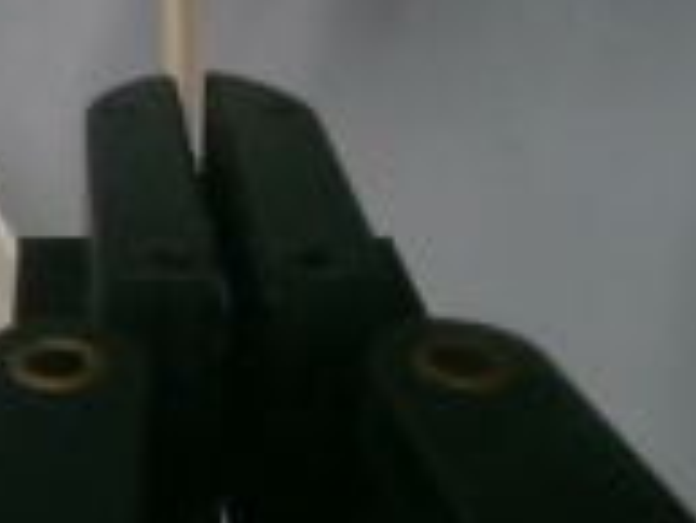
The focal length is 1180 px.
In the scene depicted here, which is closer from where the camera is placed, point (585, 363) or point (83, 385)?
point (83, 385)

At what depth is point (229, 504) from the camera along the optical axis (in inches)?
3.38

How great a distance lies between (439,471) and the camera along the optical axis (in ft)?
0.216

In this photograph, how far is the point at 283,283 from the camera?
7.8 cm

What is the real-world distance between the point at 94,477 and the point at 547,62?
5.30 inches

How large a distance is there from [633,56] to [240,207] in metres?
0.112

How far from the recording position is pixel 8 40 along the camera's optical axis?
170mm

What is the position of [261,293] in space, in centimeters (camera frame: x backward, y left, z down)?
(-7.9, 0.6, 0.2)

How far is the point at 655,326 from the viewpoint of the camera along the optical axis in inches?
6.95

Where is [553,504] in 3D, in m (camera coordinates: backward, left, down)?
(-0.064, -0.010, 0.012)

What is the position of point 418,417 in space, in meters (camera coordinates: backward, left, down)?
(-0.070, -0.003, 0.009)

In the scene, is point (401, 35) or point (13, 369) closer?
point (13, 369)

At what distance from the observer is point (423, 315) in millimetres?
81

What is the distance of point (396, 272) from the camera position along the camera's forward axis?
8.2 cm

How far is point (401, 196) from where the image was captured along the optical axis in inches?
6.89

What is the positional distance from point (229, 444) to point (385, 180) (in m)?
0.094

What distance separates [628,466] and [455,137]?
0.114 meters

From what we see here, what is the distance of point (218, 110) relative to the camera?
3.87 inches

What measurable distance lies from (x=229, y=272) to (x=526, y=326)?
0.301 feet

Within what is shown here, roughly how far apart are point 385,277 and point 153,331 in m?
0.016
